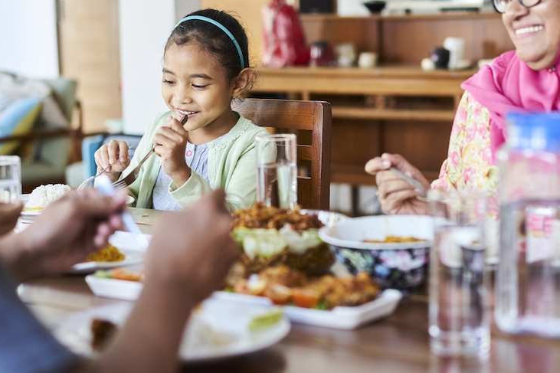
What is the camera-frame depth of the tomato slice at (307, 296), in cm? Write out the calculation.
Edges: (291, 294), (320, 299)
Physical size across the line of sight ≈ 3.5 cm
Apparent size = √((320 - 291)² + (299 - 294)²) = 29 px
Focal length ≈ 820 px
Depth = focal length · physical size / apparent size = 820 · 3.5 / 29 = 99.0 cm
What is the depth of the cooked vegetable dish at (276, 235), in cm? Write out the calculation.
Edges: (239, 260), (334, 259)
Physical size across the line of sight ≈ 12.7 cm
Apparent size = √((334 - 239)² + (260 - 259)²) = 95 px
Depth = focal length · physical size / apparent size = 820 · 12.7 / 95 = 109.6 cm
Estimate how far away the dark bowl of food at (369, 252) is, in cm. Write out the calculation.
Edges: (319, 234), (433, 234)
Physical size across the line of sight ≈ 14.4 cm
Apparent size = 433 - 319 = 114 px
Depth = focal length · physical size / apparent size = 820 · 14.4 / 114 = 103.6 cm
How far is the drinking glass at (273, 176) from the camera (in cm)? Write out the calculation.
Edges: (277, 134), (278, 207)
Physical size across the line of sight ≈ 11.5 cm
Apparent size = √((278 - 277)² + (207 - 134)²) = 73 px
Depth = focal length · physical size / apparent size = 820 · 11.5 / 73 = 129.2 cm
